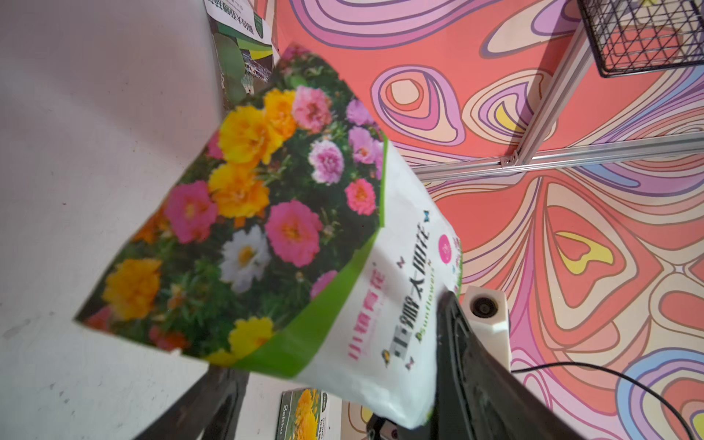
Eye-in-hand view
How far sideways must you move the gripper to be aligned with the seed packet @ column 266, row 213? 3 cm to the left
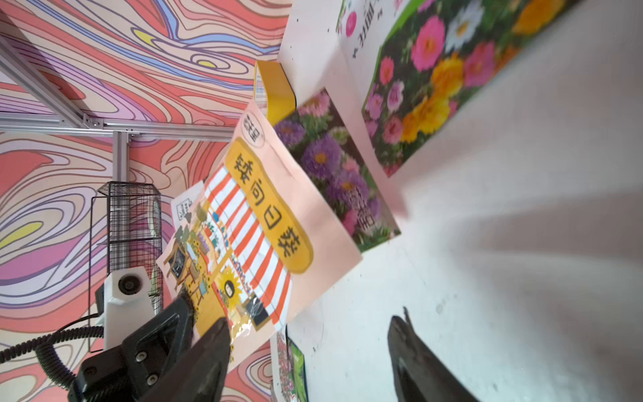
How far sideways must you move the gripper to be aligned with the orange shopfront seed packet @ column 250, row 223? 4 cm to the left
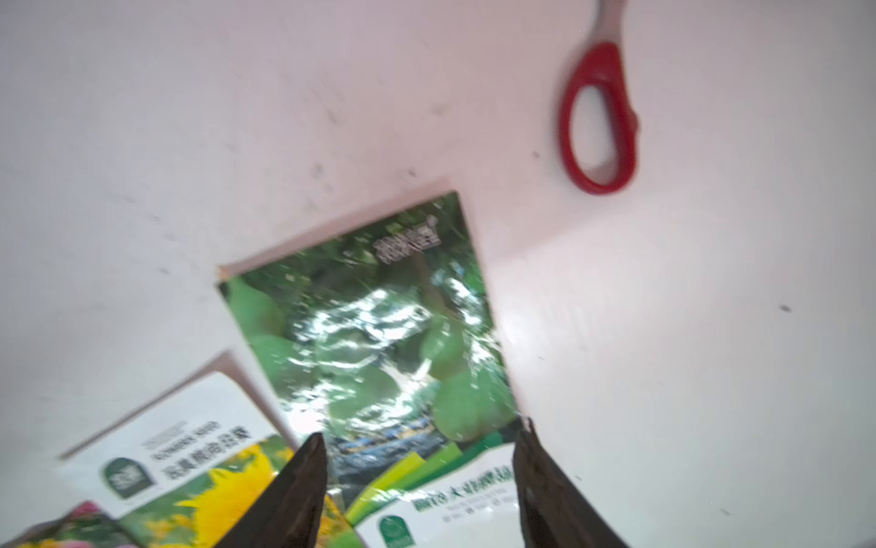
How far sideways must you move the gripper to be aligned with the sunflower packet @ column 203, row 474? 12 cm to the left
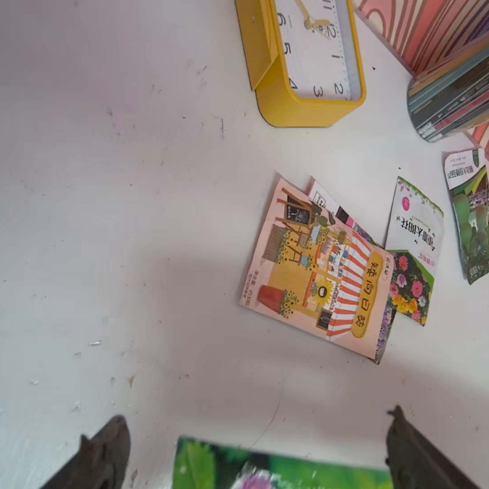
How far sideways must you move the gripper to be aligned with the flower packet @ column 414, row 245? 20 cm to the right
